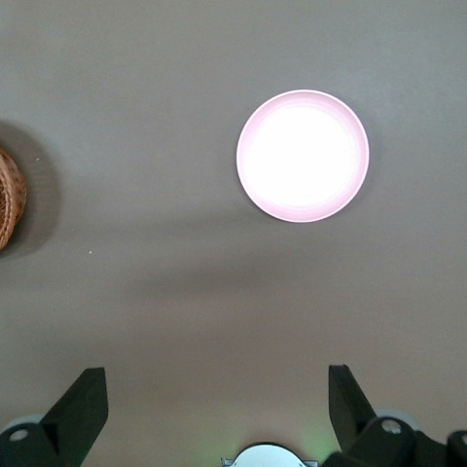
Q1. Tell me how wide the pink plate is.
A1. I'd estimate 19.9 cm.

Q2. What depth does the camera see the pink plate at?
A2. It's 57.7 cm away.

